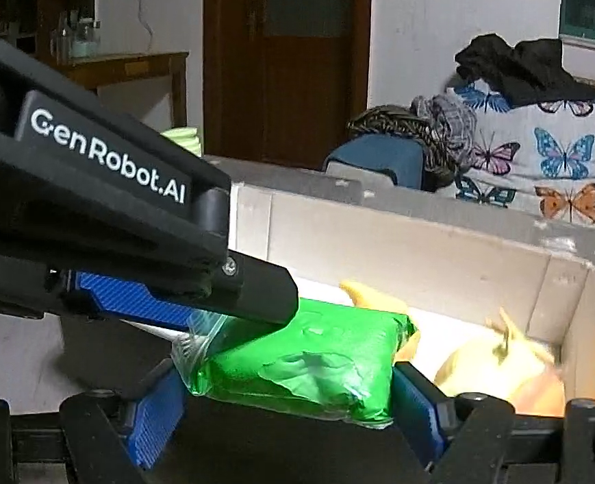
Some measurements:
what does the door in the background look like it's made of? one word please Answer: wood
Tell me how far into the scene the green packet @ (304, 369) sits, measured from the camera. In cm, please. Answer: Approximately 13.4cm.
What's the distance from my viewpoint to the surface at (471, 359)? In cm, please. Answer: Close to 22.7cm.
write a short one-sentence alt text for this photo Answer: a robot gripper holds a shiny green packet over an open box in a cluttered room.
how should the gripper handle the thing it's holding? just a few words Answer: gently, without squeezing too hard
